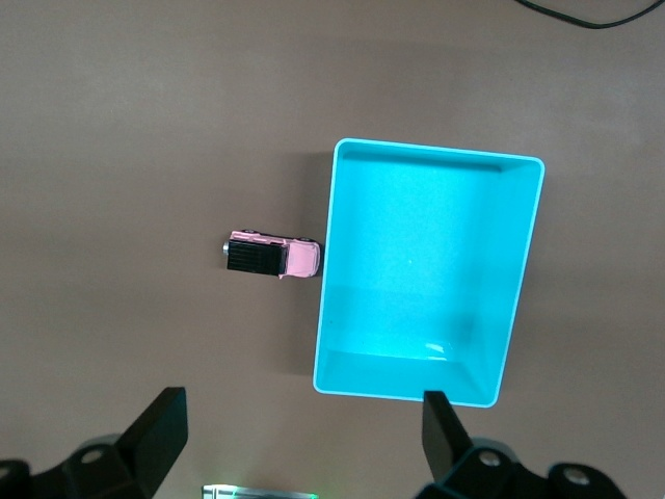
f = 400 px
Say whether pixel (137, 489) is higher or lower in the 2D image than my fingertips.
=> lower
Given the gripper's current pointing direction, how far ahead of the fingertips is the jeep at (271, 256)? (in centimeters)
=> 36.1
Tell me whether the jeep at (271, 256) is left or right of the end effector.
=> left
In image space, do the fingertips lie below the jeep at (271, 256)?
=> yes
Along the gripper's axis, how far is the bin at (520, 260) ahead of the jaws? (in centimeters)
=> 28.4
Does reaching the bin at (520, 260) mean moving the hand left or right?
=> right
